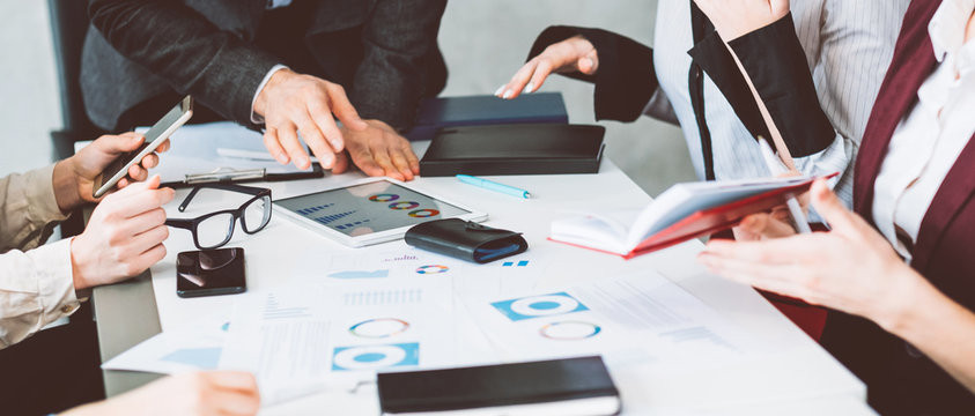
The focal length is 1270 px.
real length of the black notebook on table located at column 515, row 149: 0.8 ft
longest extent of the paper with pie chart located at column 611, row 322: 0.8 ft
the navy blue folder camera range: 6.4 ft
the tablet computer span: 0.8 ft
the black notebook on table located at column 515, row 149 z distance from camera: 5.5 ft
the red notebook located at column 678, row 215 distance from viewpoint: 3.5 ft
camera-to-tablet computer distance: 4.8 ft
